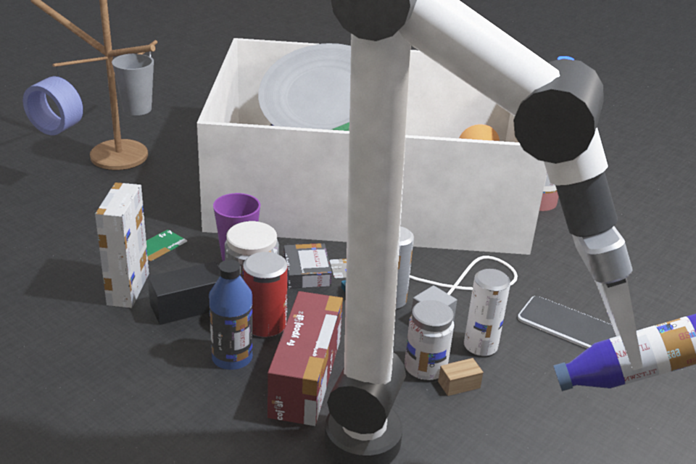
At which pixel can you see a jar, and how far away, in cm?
(428, 338), 123.9 cm

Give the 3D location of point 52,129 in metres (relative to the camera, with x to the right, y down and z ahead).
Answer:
(-0.539, -0.187, 1.585)

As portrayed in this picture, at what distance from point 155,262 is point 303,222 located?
27.0cm

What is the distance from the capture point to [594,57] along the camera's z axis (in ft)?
7.945

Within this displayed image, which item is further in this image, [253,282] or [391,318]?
[253,282]

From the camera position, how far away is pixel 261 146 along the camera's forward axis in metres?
1.487

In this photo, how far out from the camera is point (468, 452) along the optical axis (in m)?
1.174

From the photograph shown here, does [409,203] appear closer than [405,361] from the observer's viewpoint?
No

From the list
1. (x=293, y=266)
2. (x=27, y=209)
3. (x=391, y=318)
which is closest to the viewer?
(x=391, y=318)

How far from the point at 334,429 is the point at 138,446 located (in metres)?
0.262

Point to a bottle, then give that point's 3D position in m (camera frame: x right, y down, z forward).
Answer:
(230,318), at (-0.166, 0.123, 1.233)

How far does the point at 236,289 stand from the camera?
1.223 metres

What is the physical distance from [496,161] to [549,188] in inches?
9.87

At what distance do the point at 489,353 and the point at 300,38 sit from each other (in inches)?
53.61

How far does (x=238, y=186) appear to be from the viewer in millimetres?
1533

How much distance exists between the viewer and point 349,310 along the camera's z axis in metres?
1.038

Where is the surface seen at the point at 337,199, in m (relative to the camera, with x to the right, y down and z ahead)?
(-0.019, -0.058, 1.537)

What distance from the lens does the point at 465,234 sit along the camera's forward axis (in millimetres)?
1566

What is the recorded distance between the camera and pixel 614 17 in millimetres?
2716
